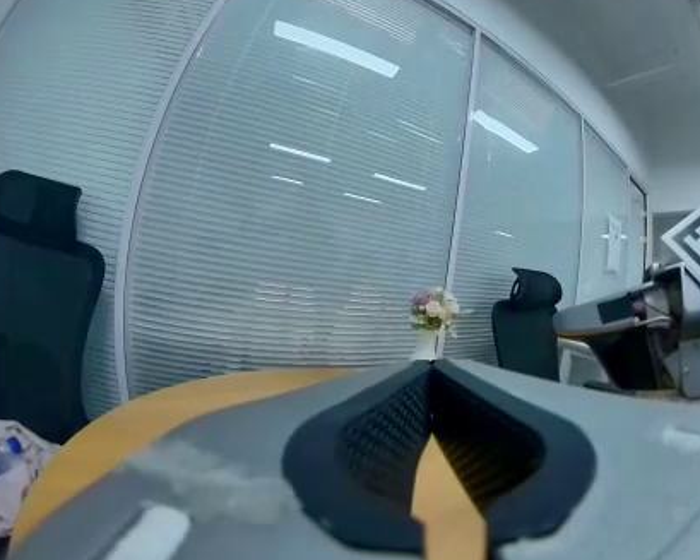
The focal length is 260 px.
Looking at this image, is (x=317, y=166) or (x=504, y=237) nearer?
(x=317, y=166)

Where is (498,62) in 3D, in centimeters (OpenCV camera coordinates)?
(71.9, -111.6, 87.6)

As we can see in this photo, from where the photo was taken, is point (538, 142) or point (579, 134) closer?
point (538, 142)

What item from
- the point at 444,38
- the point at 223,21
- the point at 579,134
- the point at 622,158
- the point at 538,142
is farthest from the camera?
the point at 622,158

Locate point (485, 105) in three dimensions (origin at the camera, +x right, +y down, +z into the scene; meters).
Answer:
(0.588, -0.791, 0.885)

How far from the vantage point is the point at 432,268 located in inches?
36.76

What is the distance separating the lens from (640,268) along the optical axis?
1733 millimetres

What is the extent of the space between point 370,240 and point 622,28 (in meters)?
2.951

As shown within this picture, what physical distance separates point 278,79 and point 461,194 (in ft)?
2.588

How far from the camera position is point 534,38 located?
94.2 cm

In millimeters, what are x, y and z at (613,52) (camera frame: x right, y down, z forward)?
(2455, -2148, 1011)

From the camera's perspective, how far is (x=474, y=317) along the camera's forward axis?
3.294 ft

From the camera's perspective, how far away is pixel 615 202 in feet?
4.449

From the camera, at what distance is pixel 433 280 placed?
941mm

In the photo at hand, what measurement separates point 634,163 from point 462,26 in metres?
2.570

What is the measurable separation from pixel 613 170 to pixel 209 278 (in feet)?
9.175

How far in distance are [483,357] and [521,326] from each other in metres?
0.246

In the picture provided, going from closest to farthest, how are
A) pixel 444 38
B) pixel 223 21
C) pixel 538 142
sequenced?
pixel 223 21, pixel 444 38, pixel 538 142

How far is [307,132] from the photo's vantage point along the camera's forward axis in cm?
75.2

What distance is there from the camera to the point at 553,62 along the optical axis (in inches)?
39.68

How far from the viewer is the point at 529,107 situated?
96.5cm

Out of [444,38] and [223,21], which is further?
[444,38]

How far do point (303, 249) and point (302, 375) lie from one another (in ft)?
1.224
